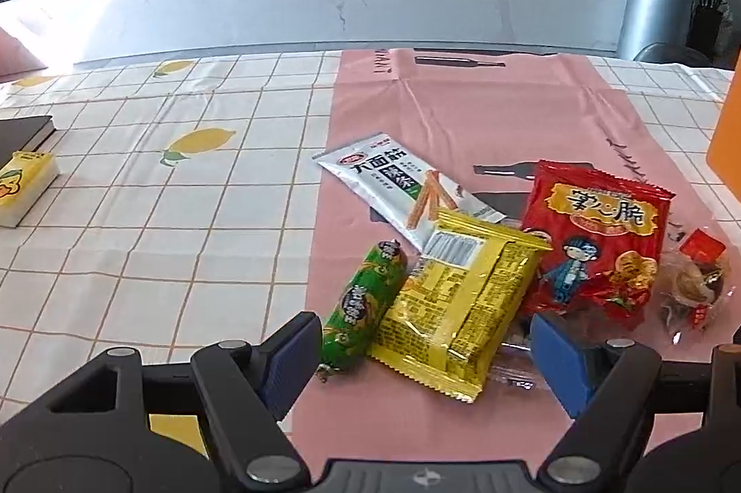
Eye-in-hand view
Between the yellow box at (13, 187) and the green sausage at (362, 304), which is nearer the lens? the green sausage
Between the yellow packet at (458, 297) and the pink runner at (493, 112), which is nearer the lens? the yellow packet
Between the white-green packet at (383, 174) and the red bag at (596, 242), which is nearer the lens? the red bag
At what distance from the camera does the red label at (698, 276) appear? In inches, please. 9.9 inches
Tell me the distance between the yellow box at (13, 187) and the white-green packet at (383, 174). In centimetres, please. 29.0 centimetres
